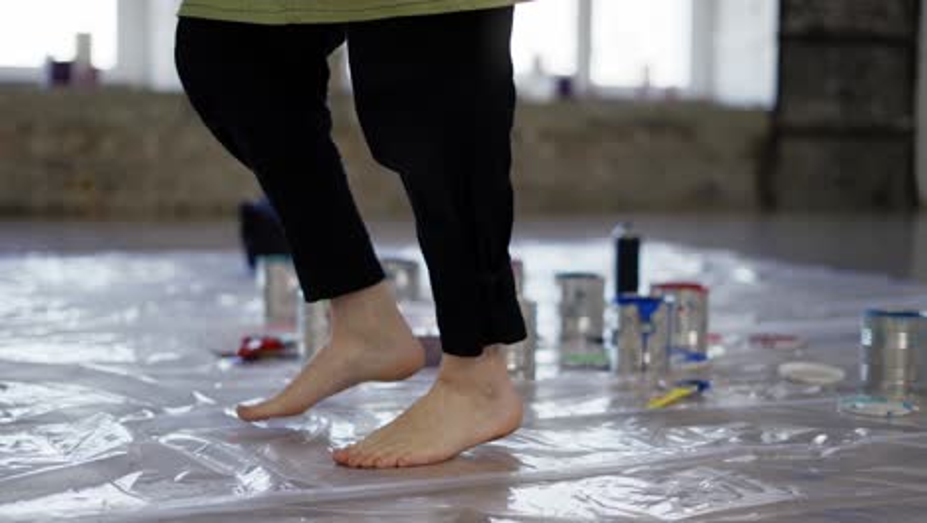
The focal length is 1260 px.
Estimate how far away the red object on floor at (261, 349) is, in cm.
214.5
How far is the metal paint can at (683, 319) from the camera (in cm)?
210.5
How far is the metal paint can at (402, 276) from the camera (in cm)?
275.6
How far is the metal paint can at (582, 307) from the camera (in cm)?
231.1
